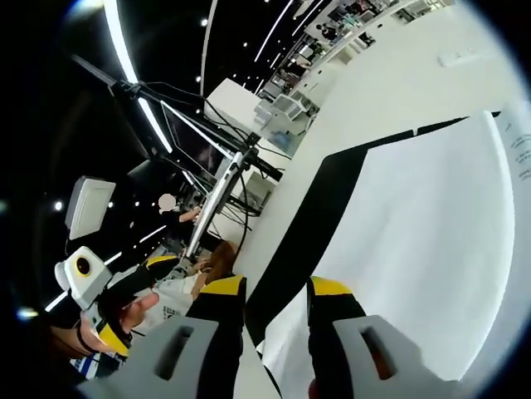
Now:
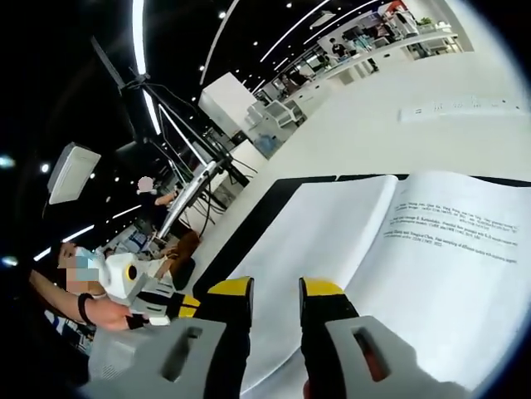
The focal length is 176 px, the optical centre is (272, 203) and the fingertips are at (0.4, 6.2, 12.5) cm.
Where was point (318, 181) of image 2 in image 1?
[390, 141]
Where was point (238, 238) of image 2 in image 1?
[296, 236]
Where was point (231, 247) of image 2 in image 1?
[289, 247]
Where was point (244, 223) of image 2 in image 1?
[298, 214]
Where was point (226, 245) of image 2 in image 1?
[281, 246]
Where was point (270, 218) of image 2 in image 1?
[344, 197]
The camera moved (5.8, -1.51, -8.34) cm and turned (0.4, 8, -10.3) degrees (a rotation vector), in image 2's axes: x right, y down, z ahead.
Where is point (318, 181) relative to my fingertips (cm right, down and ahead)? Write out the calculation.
Match in image 1: (390, 141)
Lens distortion: too large to triangulate
Depth ≈ 27.8 cm
Right of the camera = (x - centre x) · depth / focal length = (318 - 272) · 27.8 / 176 = 7.3 cm
Down from the camera = (y - centre y) · depth / focal length = (181 - 203) · 27.8 / 176 = -3.5 cm
Offset = (right, down, depth) - fingertips = (7.3, -3.5, 27.8) - (0.4, 6.2, 12.5) = (6.9, -9.7, 15.3) cm
Between the fingers? no
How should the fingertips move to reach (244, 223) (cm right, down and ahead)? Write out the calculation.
Match in image 1: (298, 214)
Lens distortion: small
Without the rotation = (298, 214) rotated by (-0.4, -8, 10.3) degrees = (271, 217)
Parallax in x = 271 - 244 = 27 px
Pixels from centre = 271 - 272 = -1 px
Depth = (focal length · move right - pixels from centre · move ahead) / parallax = (176 · 5.8 - (-1) · (-8.34)) / 27 = (1020.8 - 8.34) / 27 = 1012.46 / 27 = 37.5 cm
Right of the camera ≈ -6.2 cm
Down from the camera ≈ 4.3 cm
Offset = (right, down, depth) - fingertips = (-6.2, 4.3, 37.5) - (0.4, 6.2, 12.5) = (-6.6, -1.9, 25.0) cm
Between the fingers? no
